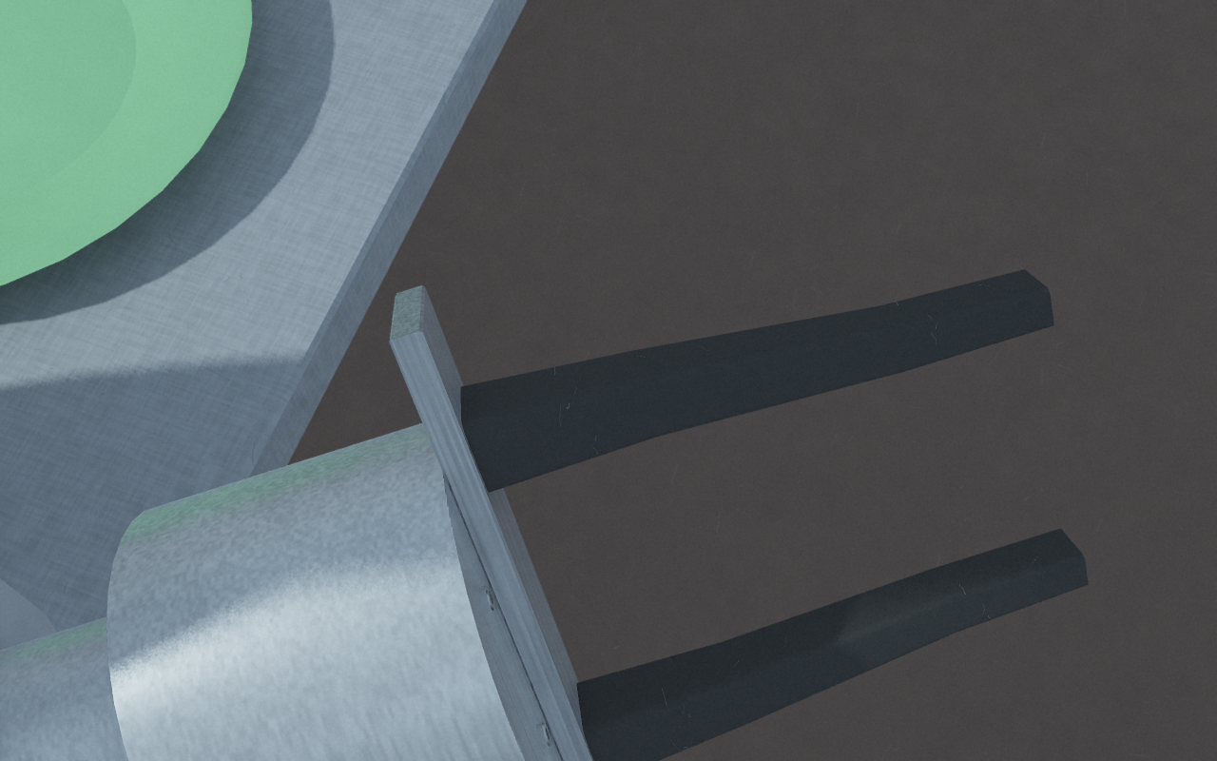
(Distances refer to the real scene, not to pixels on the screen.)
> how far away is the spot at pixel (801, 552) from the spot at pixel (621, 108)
66 centimeters.
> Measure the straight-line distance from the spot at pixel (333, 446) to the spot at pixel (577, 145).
52 centimeters.
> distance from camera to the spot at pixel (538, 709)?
24 centimeters.
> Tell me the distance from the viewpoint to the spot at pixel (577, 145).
160 centimeters.
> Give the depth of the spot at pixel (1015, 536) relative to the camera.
137 centimeters.
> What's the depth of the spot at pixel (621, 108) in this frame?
163 centimeters.
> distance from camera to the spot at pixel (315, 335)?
43 centimeters.
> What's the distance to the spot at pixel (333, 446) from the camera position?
141 centimeters.
